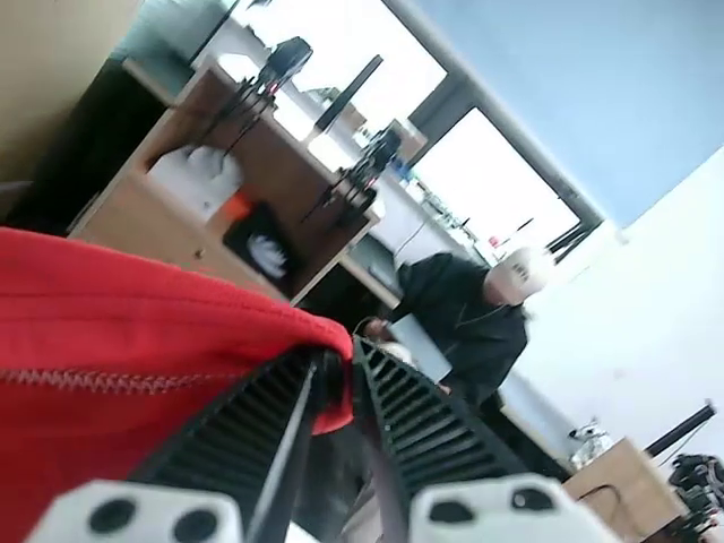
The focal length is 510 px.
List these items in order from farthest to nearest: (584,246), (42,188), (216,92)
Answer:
(584,246)
(42,188)
(216,92)

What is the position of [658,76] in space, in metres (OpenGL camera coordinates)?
(1.253, 0.857, -2.240)

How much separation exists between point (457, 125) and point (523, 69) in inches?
15.40

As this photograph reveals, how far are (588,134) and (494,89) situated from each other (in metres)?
0.476

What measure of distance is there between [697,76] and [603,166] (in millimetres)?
523

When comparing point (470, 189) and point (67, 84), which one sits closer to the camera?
point (67, 84)

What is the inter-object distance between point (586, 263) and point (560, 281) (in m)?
0.156

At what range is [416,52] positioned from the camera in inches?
93.75

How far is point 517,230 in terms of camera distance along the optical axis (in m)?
2.643

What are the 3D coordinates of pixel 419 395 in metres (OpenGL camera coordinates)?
(0.010, -0.026, -0.106)

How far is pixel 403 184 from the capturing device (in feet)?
8.536

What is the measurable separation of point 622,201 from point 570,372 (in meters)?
0.928

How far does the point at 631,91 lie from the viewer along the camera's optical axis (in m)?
2.272

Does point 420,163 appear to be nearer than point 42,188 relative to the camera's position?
No

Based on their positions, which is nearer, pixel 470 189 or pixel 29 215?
pixel 29 215

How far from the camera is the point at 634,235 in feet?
8.214

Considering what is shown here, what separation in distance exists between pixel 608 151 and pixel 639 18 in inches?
22.00

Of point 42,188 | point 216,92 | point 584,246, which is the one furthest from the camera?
point 584,246

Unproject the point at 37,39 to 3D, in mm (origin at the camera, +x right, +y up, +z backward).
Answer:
(-948, 659, -1436)

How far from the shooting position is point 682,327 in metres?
2.581

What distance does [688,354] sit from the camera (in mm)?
2610

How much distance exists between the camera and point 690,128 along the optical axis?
2.280m

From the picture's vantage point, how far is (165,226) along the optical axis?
5.162 feet
